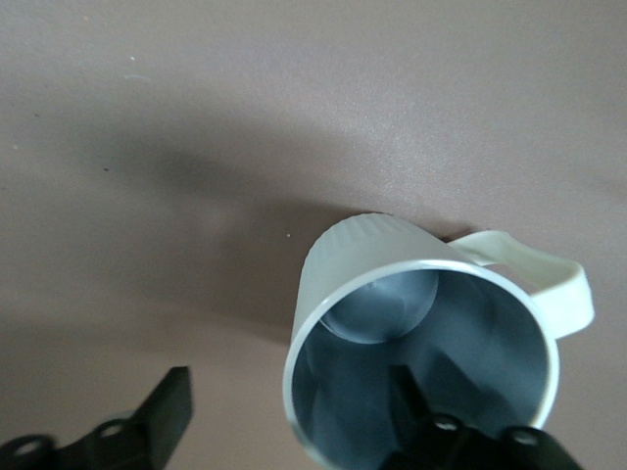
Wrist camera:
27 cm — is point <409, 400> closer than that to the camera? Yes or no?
Yes
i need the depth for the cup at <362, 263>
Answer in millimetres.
117 mm
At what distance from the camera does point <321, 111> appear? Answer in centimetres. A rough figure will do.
18 cm
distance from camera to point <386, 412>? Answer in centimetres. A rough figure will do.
15 cm
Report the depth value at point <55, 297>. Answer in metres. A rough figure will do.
0.20 m
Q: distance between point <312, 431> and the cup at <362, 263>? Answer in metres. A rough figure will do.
0.06 m
